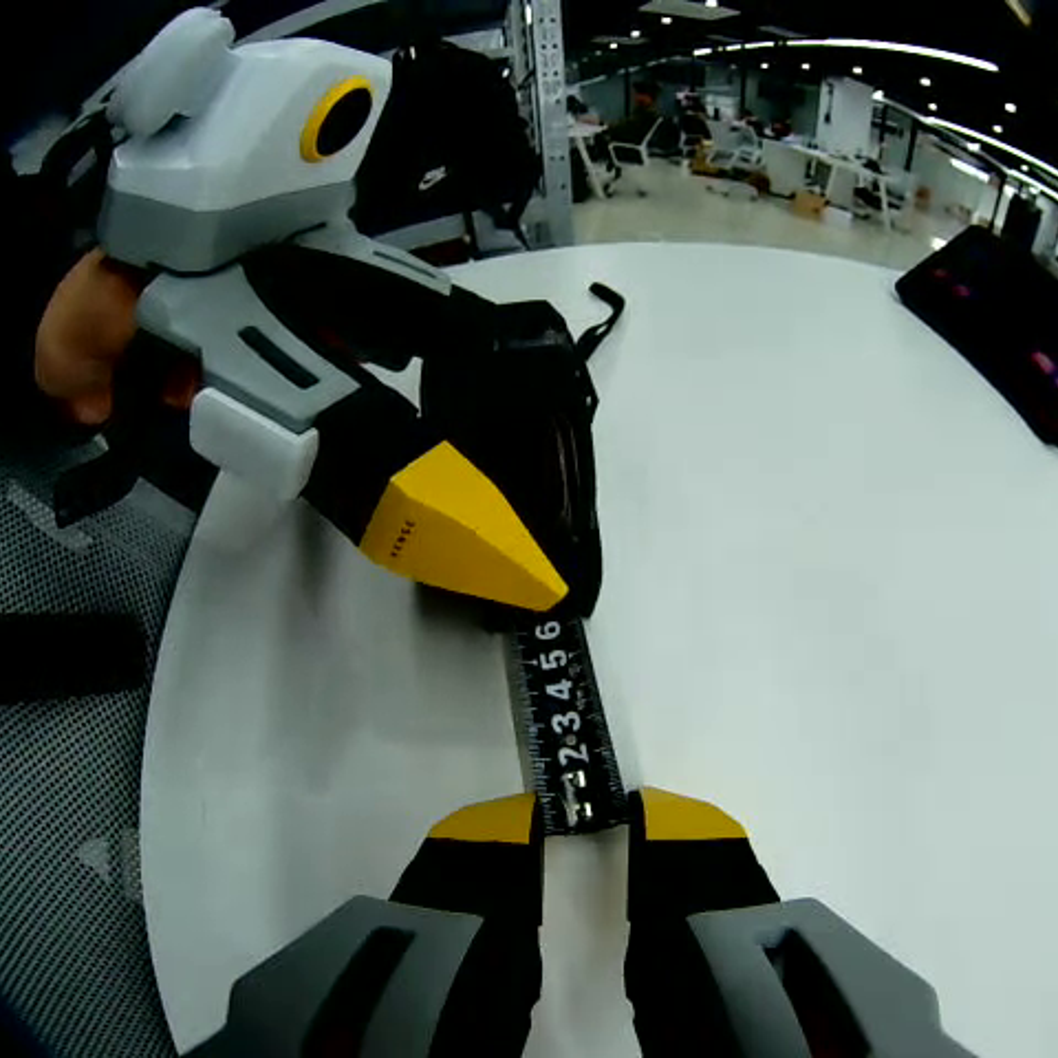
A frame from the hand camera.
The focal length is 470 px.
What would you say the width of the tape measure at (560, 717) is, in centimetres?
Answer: 2.2 centimetres
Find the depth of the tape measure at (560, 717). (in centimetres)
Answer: 11.7 centimetres
